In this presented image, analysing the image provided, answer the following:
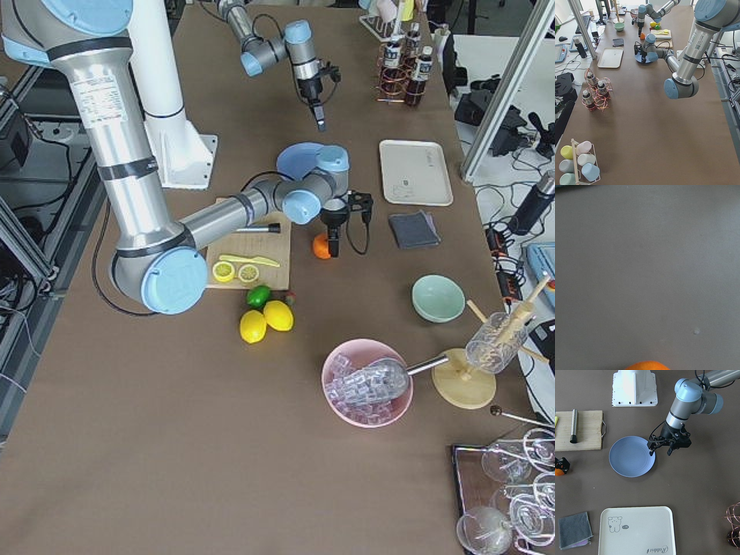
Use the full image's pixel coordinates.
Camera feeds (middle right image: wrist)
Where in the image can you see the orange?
(647, 365)

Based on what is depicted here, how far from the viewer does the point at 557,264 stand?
7.21 inches

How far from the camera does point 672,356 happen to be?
0.593 feet

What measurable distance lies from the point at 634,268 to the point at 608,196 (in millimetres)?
86

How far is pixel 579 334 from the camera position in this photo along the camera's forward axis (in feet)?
0.579

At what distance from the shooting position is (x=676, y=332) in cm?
18.4

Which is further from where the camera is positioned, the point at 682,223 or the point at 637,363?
the point at 682,223

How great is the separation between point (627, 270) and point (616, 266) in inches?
0.52

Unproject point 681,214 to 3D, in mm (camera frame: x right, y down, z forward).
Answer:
(37, -70, 199)

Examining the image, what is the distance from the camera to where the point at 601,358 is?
175mm

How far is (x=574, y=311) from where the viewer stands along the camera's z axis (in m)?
0.179

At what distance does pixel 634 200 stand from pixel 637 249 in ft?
0.185

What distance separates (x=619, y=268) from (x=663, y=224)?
0.067m

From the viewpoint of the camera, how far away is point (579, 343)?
17.5 cm

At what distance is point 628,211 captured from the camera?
0.641 feet

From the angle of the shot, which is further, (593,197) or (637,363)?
(593,197)

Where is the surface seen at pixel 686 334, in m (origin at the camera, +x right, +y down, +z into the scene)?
(0.039, 0.058, 0.184)
